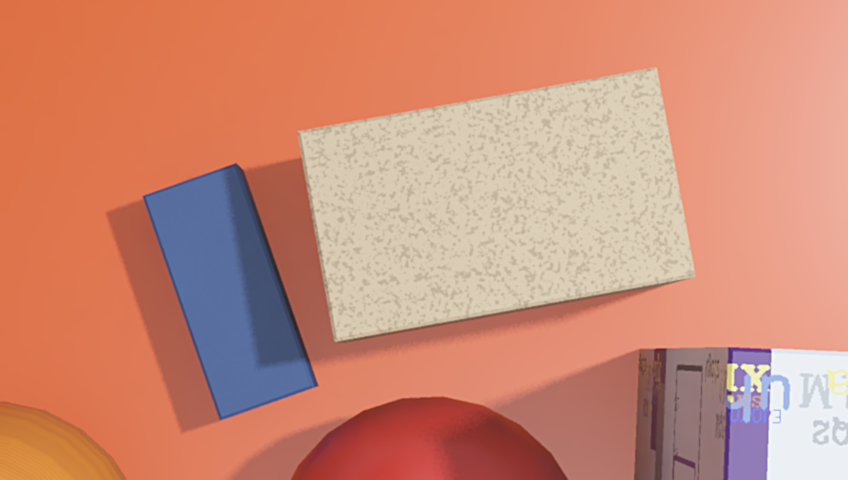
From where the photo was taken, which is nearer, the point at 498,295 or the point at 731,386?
the point at 731,386

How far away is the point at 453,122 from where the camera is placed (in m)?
0.487

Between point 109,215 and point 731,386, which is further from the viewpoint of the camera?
point 109,215

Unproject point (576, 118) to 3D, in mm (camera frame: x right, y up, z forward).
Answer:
(36, 28, 487)

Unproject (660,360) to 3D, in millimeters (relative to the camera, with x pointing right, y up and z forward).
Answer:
(56, -29, 492)

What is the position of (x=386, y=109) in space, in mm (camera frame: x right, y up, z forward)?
(-10, 34, 547)

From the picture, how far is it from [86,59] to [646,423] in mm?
174

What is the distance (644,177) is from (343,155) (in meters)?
0.071

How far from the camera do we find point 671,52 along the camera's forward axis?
1.797 feet

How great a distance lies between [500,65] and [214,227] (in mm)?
88

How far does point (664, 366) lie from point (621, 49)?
10.2cm

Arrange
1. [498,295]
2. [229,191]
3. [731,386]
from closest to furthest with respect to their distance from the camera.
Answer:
[731,386] → [498,295] → [229,191]

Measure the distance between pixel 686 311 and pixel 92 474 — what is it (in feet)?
0.527

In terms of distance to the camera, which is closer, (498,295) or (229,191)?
(498,295)

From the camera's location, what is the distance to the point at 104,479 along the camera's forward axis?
0.493m

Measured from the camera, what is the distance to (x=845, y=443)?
0.381 m

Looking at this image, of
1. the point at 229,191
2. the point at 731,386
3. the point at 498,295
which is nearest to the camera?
the point at 731,386

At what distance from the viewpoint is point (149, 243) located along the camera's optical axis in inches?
21.46

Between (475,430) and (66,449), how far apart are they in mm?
96

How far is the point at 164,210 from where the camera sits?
52.3 cm

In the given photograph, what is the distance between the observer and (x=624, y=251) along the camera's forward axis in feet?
1.592

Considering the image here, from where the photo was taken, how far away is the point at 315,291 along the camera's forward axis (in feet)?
1.786

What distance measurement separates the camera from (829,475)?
15.00 inches
